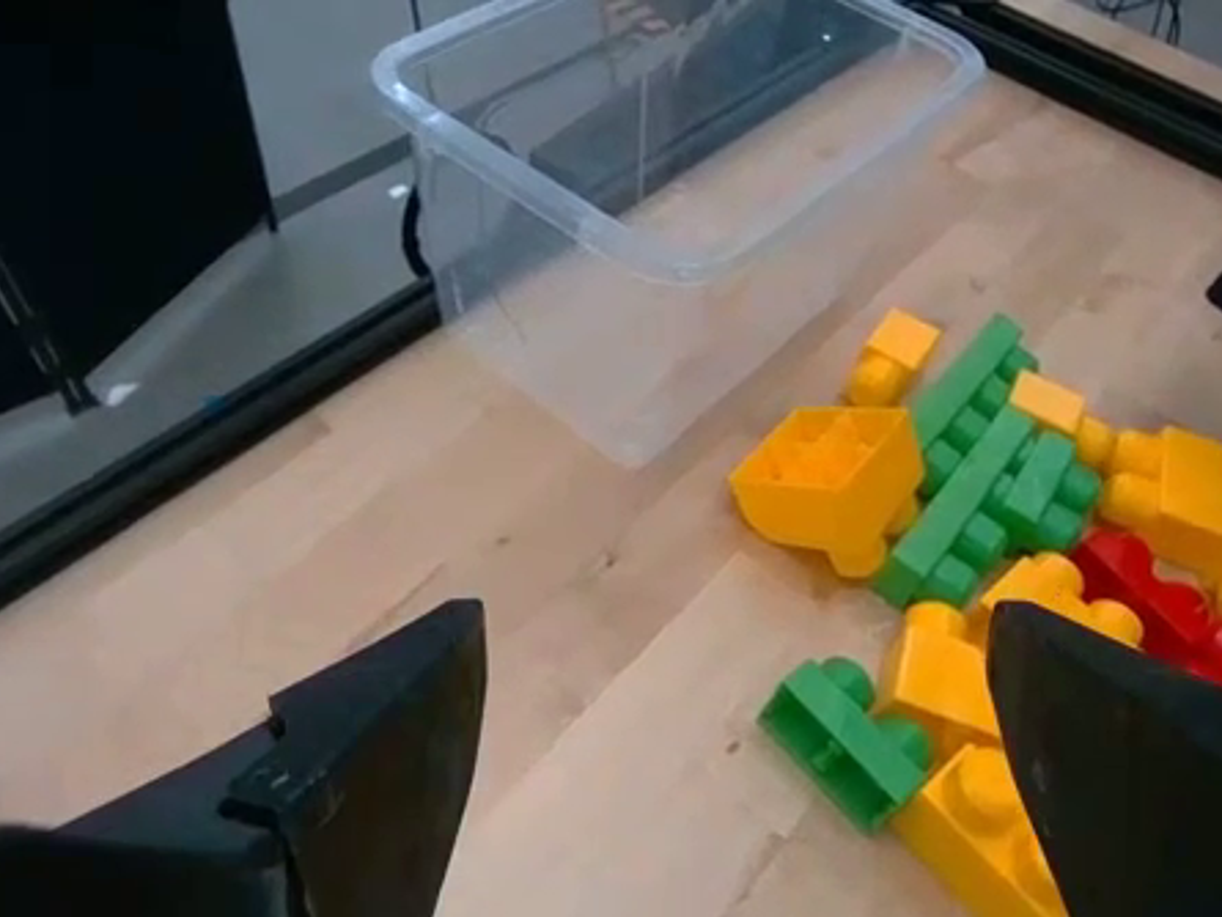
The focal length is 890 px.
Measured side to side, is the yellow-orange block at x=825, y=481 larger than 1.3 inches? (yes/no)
yes
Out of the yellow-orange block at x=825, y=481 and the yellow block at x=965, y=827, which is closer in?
Looks like the yellow block.
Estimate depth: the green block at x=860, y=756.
Its depth is about 13.2 inches.
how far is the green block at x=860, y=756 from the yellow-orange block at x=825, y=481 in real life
4.8 inches or so.
